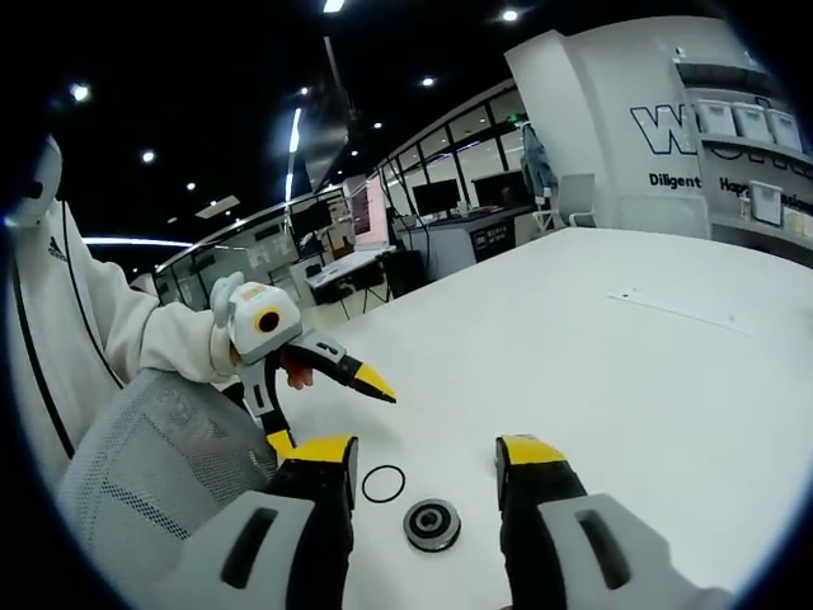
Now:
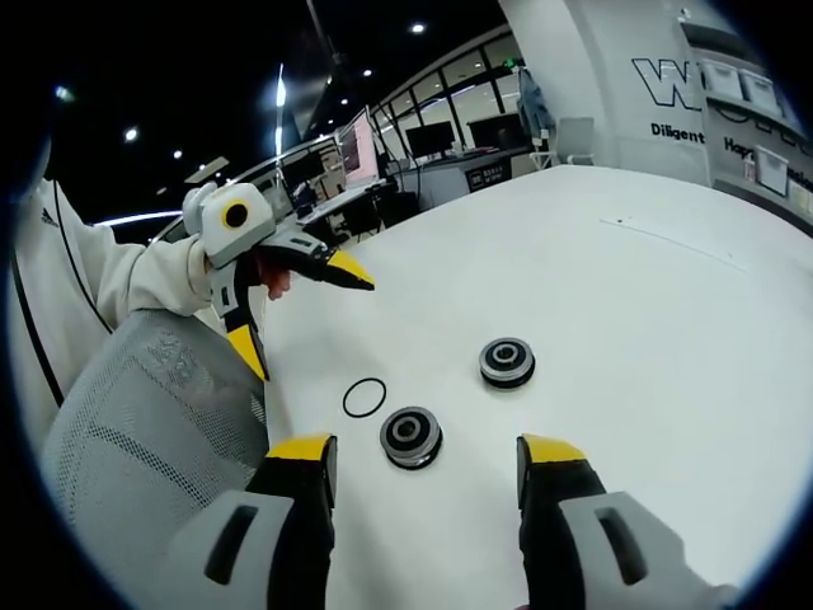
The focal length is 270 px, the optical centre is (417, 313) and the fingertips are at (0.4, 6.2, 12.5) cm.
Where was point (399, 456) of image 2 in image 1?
[420, 542]
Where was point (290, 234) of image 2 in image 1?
[315, 337]
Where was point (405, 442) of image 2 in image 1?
[427, 531]
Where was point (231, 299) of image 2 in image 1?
[265, 400]
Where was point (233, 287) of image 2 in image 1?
[265, 387]
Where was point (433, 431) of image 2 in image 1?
[454, 522]
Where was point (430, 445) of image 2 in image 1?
[450, 534]
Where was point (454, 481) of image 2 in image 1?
[469, 561]
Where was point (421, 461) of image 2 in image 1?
[441, 546]
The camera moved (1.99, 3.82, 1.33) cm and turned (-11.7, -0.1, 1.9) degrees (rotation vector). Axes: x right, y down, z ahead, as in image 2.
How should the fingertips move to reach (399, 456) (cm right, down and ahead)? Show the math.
In image 1: (420, 542)
Lens distortion: too large to triangulate
Depth ≈ 15.3 cm
Right of the camera ≈ -1.1 cm
Down from the camera ≈ 9.1 cm
From the fingertips = (right, down, depth) − fingertips = (-1.1, 9.1, 15.3) − (0.4, 6.2, 12.5) = (-1.5, 2.9, 2.8) cm
Between the fingers? no
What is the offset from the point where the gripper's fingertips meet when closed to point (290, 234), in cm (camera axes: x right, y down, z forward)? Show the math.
In image 1: (315, 337)
Lens distortion: too large to triangulate
Depth ≈ 24.1 cm
Right of the camera ≈ -12.8 cm
Down from the camera ≈ -7.9 cm
From the fingertips = (right, down, depth) − fingertips = (-12.8, -7.9, 24.1) − (0.4, 6.2, 12.5) = (-13.2, -14.1, 11.6) cm
Between the fingers? no
